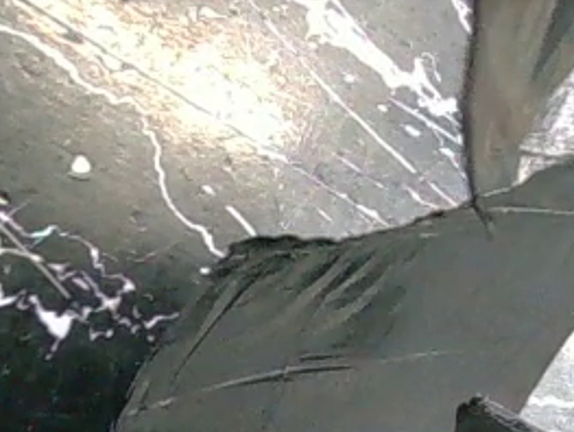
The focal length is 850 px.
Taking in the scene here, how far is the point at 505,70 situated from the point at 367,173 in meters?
0.158

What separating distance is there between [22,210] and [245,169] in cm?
6.0

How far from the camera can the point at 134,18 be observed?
0.211 metres

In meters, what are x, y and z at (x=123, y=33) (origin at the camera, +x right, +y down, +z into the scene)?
(-0.040, -0.044, 0.209)

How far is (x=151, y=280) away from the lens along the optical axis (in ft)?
0.666

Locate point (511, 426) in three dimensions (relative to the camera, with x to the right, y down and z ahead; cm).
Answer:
(3.4, 3.2, 12.8)

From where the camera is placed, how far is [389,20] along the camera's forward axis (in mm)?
257

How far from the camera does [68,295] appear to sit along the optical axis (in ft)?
0.627

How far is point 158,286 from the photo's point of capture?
0.668ft

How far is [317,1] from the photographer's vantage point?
0.798ft

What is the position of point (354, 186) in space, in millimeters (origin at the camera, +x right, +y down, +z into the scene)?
(18, -8, 241)

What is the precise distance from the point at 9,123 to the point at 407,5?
12.7cm

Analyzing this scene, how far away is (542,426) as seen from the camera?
0.268 metres

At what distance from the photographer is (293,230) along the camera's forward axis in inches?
8.96

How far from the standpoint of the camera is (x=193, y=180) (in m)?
0.213
